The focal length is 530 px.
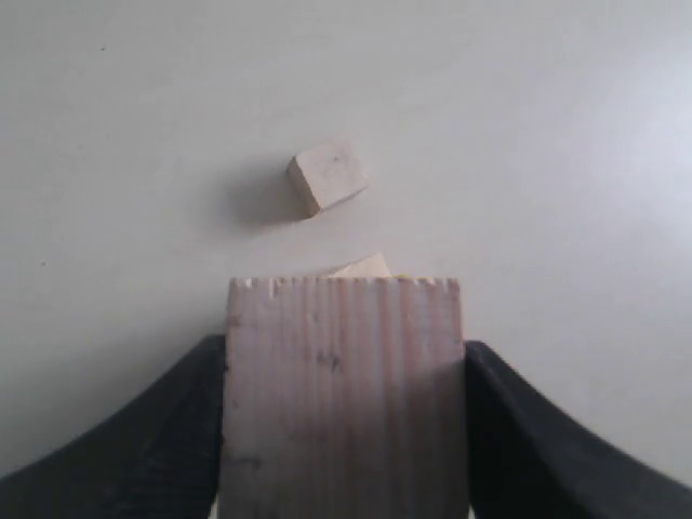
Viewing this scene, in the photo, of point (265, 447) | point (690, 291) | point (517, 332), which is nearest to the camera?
point (265, 447)

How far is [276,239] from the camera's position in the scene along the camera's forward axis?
1.228ft

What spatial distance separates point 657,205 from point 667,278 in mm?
61

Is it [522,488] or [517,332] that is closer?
[522,488]

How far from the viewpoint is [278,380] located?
0.103 meters

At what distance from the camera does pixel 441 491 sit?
0.064 meters

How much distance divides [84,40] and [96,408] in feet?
0.795

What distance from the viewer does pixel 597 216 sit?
17.17 inches

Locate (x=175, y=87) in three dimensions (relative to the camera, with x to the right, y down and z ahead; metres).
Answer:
(-0.117, -0.103, 0.373)

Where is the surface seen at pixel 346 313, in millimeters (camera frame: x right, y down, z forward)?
(1, 15, 106)

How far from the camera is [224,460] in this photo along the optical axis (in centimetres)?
10.0

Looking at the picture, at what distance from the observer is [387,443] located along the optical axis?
0.076m

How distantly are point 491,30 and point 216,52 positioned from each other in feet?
0.724

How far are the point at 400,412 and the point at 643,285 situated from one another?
1.389 feet

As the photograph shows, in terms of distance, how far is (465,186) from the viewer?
1.357 ft

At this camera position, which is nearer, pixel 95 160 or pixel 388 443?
pixel 388 443

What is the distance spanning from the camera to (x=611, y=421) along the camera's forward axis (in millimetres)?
414

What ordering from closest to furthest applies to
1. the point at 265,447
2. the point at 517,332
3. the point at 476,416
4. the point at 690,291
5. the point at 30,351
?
the point at 265,447, the point at 476,416, the point at 30,351, the point at 517,332, the point at 690,291

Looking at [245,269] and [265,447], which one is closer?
[265,447]

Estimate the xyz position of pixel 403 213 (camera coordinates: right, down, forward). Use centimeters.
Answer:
(4.5, -1.6, 39.9)

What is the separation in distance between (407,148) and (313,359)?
32.1 cm

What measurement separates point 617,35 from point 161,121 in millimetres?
386

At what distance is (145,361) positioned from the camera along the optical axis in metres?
0.345
